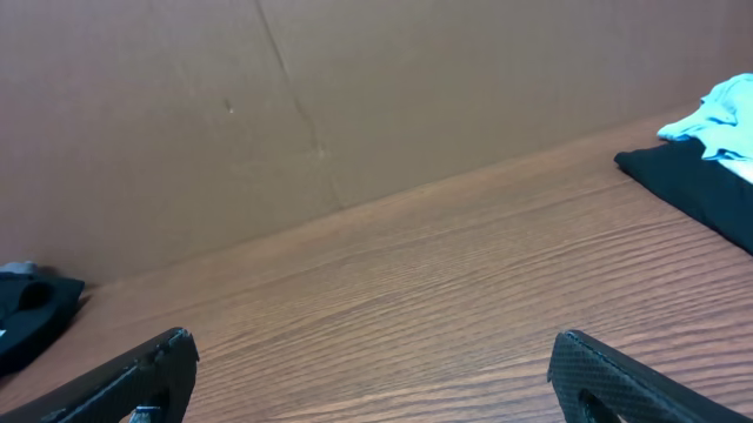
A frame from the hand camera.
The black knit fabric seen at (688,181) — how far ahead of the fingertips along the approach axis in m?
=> 0.299 metres
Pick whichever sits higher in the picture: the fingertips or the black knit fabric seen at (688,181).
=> the black knit fabric seen at (688,181)
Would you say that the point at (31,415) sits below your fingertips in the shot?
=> yes
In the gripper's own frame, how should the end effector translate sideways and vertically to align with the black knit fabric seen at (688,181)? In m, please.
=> 0.325 metres to the right, 0.065 metres down
